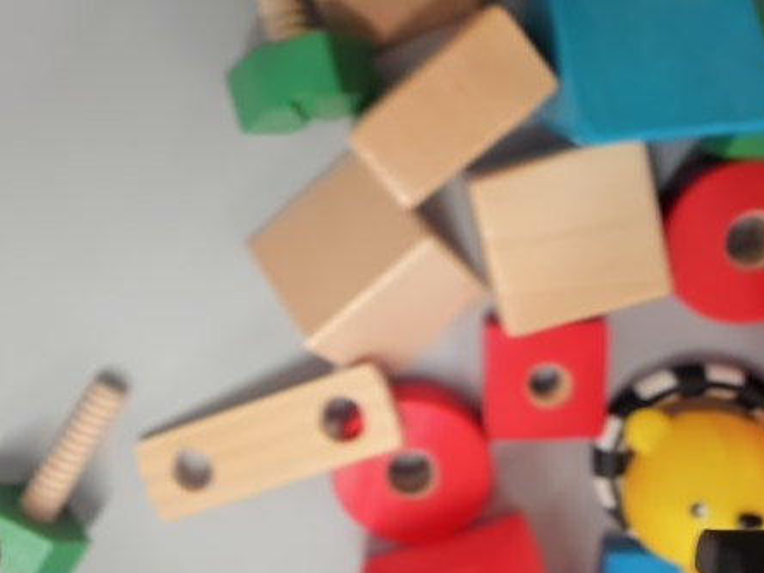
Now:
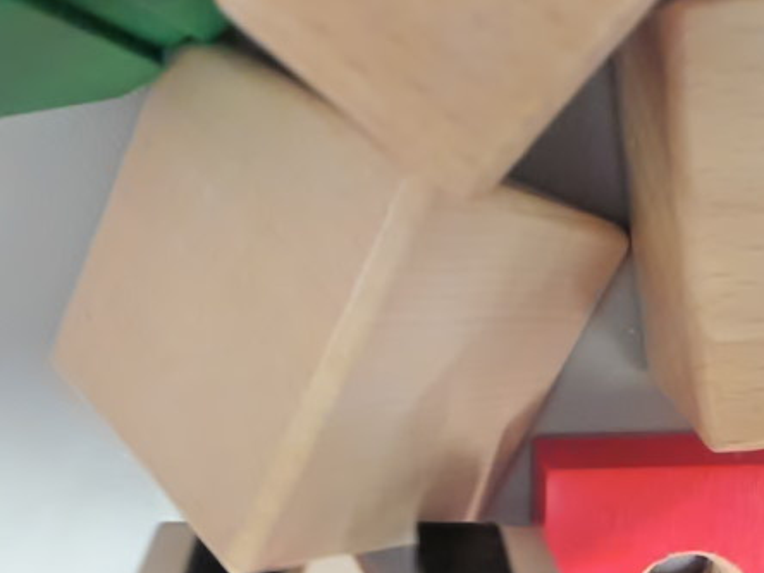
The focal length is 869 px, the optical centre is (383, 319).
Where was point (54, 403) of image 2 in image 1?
[228, 256]
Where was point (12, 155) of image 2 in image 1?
[236, 147]
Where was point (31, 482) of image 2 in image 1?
[209, 291]
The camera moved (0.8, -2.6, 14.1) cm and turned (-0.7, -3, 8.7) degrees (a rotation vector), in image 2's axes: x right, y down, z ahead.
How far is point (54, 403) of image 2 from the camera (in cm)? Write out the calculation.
Match in image 1: (228, 256)
Lens distortion: small
With the camera's turn undone = (228, 256) rotated by (0.7, 3, -8.7) degrees = (266, 266)
Shift in x = 266 - 54 = 212 px
Pixels from centre = 266 - 383 = -117 px
Depth = (focal length · move right - pixels from centre · move ahead) / shift = (869 · 0.8 - (-117) · 14.1) / 212 = (695.2 - (-1649.7)) / 212 = 2344.9 / 212 = 11.1 cm
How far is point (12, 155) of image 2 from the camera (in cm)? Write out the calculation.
Match in image 1: (236, 147)
Lens distortion: small
With the camera's turn undone = (236, 147) rotated by (0.7, 3, -8.7) degrees = (257, 158)
Shift in x = 257 - 12 = 245 px
Pixels from centre = 257 - 383 = -126 px
Depth = (focal length · move right - pixels from centre · move ahead) / shift = (869 · 0.8 - (-126) · 14.1) / 245 = (695.2 - (-1776.6)) / 245 = 2471.8 / 245 = 10.1 cm
